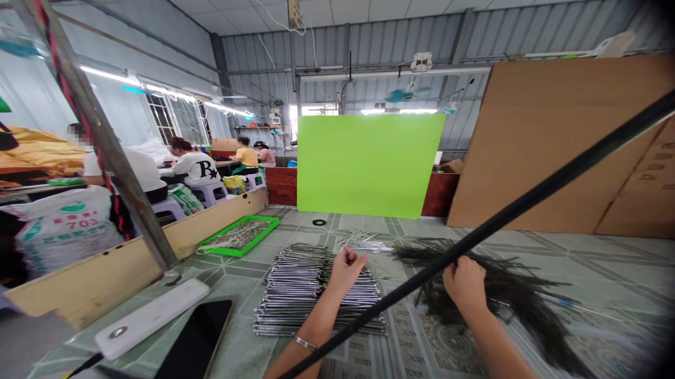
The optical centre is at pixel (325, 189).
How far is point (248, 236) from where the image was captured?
0.600 metres

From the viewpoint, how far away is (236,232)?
62.4cm

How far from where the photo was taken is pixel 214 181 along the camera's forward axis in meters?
2.381

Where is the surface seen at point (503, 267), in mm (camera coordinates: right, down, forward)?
(522, 303, 485)

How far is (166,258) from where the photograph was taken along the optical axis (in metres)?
0.426

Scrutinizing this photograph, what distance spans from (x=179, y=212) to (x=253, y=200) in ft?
4.971

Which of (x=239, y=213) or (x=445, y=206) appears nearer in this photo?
(x=239, y=213)

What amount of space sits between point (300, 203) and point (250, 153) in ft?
8.671

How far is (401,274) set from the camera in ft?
1.506

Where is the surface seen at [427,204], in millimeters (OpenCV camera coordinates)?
(511, 98, 833)

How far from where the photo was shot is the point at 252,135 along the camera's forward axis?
163.89 inches

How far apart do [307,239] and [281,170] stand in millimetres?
477

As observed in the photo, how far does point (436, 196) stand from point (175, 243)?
102.7 centimetres

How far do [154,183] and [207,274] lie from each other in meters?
1.640

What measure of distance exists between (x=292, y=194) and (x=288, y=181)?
0.323 ft

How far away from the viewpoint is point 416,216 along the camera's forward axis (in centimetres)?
81.9

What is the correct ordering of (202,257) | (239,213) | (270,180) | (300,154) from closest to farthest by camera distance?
(202,257) → (239,213) → (300,154) → (270,180)

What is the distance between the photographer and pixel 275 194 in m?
0.925

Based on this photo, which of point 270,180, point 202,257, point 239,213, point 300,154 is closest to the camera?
point 202,257

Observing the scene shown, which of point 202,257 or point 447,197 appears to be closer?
point 202,257

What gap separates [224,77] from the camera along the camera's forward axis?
12.221ft

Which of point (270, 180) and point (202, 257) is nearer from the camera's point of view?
point (202, 257)

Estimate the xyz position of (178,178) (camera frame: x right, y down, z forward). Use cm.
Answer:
(-209.4, -22.9, 233.6)
